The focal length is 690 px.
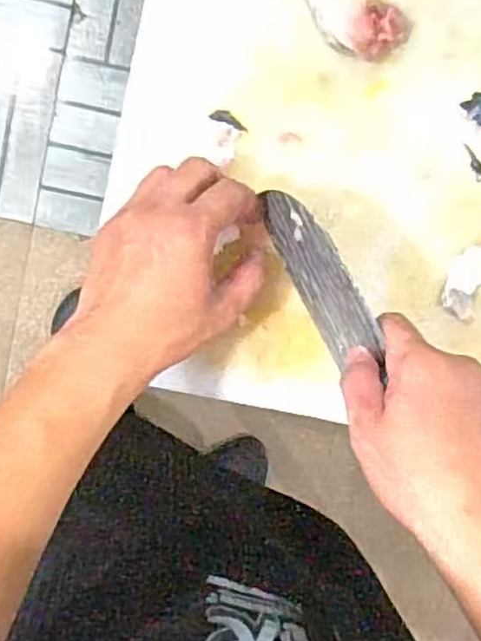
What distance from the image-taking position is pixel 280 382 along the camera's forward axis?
0.48 m

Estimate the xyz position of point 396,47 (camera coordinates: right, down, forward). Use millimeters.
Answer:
(109, -191, 489)

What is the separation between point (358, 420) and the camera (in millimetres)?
368

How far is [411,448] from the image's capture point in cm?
34.3

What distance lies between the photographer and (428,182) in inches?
19.61

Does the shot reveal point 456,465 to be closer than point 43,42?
Yes

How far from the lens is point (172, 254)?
387 millimetres

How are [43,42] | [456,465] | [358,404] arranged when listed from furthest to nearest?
[43,42] → [358,404] → [456,465]

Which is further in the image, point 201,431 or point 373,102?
point 201,431

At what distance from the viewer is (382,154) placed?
1.631ft

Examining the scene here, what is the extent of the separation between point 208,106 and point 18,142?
89.8 centimetres

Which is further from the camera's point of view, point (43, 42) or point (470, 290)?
point (43, 42)

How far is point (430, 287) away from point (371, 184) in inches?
3.36

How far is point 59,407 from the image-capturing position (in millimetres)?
357

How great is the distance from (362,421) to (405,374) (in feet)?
0.12

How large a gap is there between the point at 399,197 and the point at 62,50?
3.172 feet

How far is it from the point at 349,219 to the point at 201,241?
142 millimetres

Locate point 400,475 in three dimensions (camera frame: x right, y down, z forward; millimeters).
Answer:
(81, 78, 344)

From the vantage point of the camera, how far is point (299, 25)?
479 millimetres

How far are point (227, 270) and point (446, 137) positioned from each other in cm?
19.6

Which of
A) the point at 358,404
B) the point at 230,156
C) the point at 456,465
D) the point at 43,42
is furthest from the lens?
the point at 43,42

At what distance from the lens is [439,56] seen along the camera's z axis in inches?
19.30

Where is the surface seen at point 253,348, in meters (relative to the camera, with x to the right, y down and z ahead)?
(0.009, 0.019, 0.481)
